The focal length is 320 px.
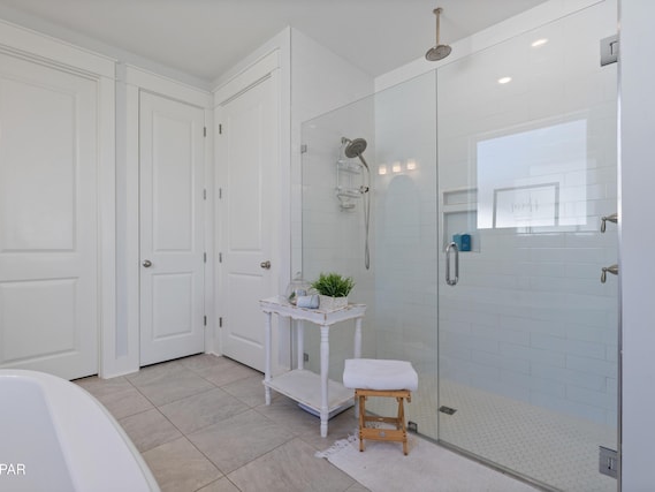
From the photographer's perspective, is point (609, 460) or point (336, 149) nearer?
point (609, 460)

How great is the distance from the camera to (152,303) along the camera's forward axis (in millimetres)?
2655

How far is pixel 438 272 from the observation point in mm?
2205

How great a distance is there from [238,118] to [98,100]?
1067mm

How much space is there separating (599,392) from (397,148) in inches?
77.5

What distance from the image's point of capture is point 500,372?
2.10 meters

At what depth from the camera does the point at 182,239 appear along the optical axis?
284cm

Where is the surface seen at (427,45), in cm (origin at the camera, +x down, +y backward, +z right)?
(-159, -258, 79)

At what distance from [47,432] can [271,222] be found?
69.7 inches

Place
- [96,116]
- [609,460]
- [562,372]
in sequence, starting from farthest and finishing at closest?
[96,116]
[562,372]
[609,460]

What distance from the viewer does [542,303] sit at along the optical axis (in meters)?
2.01

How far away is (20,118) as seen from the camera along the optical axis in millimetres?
2068

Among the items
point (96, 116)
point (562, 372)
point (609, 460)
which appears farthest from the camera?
point (96, 116)

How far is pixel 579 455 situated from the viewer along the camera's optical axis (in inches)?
60.8

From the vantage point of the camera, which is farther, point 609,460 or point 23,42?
point 23,42

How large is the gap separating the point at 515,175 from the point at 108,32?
3031mm

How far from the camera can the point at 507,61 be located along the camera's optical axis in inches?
83.8

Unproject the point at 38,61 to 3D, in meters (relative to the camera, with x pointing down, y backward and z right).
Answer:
(-1.29, -2.13, -2.03)

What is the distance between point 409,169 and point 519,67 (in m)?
0.90

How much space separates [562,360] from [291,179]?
2087mm

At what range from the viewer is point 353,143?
2605 mm

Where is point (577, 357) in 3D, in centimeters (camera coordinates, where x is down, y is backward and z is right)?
(63, -188, 140)

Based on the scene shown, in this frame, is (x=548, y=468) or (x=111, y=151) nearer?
(x=548, y=468)
